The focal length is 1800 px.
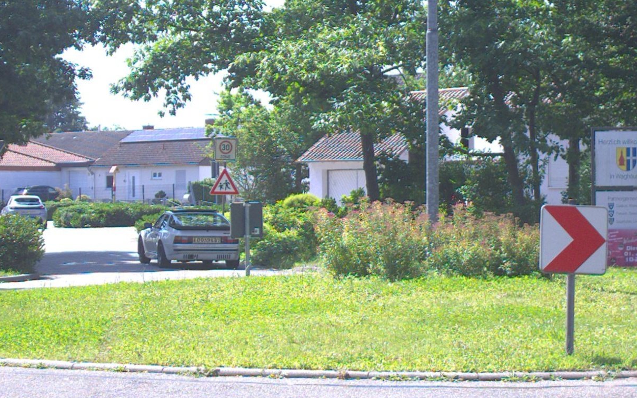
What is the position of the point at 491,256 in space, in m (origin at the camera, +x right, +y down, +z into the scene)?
(1.79, 0.59, 18.62)

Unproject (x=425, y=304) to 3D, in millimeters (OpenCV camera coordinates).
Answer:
(1005, 983, 16990)

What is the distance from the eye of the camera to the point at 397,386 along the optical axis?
12.8 metres

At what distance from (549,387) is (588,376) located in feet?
1.42

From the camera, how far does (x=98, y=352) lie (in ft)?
46.8

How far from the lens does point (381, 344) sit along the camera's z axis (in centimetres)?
1449

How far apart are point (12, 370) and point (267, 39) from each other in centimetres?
2852

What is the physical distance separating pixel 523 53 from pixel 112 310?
799 inches

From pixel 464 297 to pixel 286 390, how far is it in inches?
202

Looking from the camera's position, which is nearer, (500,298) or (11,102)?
(500,298)

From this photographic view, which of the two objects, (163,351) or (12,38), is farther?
(12,38)

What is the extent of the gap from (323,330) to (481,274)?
3.44m

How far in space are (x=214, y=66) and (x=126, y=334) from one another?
30763 millimetres

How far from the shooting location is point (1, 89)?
40.0 meters

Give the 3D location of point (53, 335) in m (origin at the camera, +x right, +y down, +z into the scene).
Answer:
(-2.23, 1.14, 15.14)

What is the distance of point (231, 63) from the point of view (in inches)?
1833

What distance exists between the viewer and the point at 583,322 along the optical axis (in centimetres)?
1601

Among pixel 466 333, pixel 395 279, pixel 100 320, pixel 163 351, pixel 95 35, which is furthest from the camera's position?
pixel 95 35

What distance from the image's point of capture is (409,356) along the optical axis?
13.7 metres

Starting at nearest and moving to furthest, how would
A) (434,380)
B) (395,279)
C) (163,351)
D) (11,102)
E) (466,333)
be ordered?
(434,380)
(163,351)
(466,333)
(395,279)
(11,102)

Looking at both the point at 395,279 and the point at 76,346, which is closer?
the point at 76,346

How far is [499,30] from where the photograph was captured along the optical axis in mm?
36770

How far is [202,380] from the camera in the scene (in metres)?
13.0
